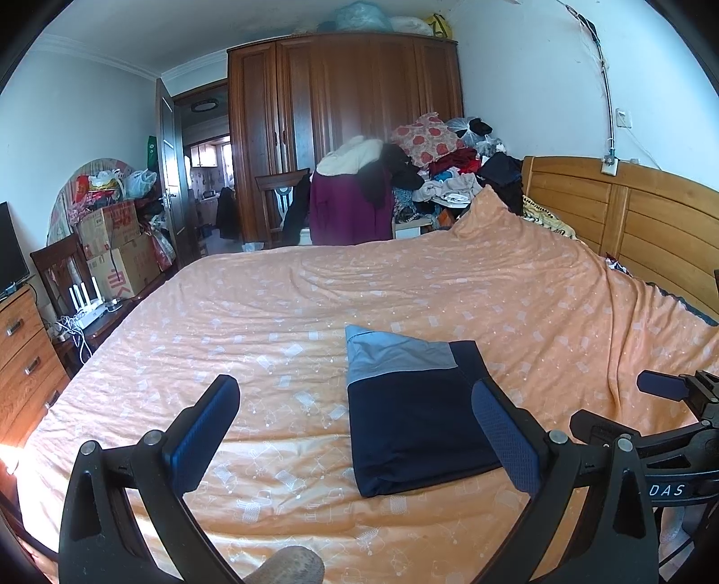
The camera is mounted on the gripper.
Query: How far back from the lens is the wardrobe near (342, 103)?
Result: About 2.03 m
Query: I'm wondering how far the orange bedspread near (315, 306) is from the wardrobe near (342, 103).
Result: About 2.18 m
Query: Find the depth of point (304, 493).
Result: About 0.28 m
